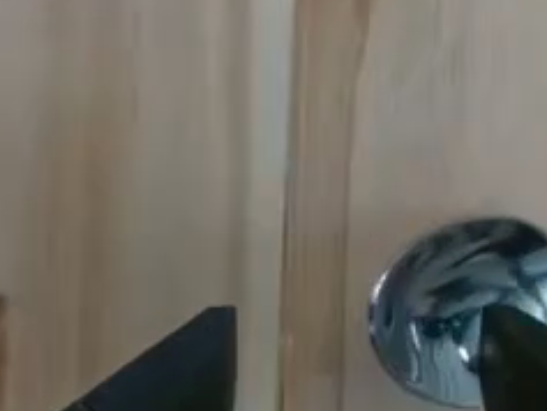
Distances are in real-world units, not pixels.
Point (291, 107) and point (5, 222) sit about 2 inches from each other.
The depth of point (462, 326) is 5 inches.
Going straight from point (162, 79) to point (462, 326) covers 3 inches.
The depth of point (213, 130) is 5 inches.
Point (291, 107) appears at a camera distance of 5 inches.
